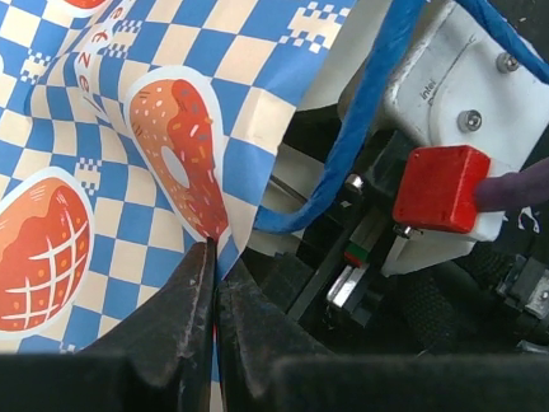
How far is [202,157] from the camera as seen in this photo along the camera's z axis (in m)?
0.13

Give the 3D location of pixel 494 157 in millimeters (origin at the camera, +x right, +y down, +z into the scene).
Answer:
(59, -13, 153)

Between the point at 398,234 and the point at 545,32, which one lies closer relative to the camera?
the point at 398,234

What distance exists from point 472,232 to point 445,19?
0.05m

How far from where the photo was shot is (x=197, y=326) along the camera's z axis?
8.9 centimetres

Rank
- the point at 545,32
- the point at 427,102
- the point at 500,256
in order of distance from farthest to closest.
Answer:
the point at 545,32
the point at 500,256
the point at 427,102

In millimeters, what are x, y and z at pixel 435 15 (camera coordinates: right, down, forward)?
(41, -49, 144)

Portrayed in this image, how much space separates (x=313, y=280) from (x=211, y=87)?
78 millimetres

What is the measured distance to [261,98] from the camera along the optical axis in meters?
0.12

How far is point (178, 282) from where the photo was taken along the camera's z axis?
0.355 feet

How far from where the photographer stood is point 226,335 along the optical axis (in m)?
0.08

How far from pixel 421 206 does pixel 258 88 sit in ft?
0.18

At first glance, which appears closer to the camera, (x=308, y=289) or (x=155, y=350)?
(x=155, y=350)

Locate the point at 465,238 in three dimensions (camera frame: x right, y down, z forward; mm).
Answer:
(50, 8, 151)

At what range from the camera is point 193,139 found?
0.13m

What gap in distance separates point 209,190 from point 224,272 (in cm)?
2.2

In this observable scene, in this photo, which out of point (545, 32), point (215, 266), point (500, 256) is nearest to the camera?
point (215, 266)

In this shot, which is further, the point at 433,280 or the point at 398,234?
the point at 433,280

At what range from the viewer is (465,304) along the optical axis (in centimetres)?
20.2

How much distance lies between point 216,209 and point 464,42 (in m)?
0.08

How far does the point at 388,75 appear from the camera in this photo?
0.447 ft

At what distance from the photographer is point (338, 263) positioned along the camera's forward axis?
0.19 m

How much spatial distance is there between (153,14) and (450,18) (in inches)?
3.20
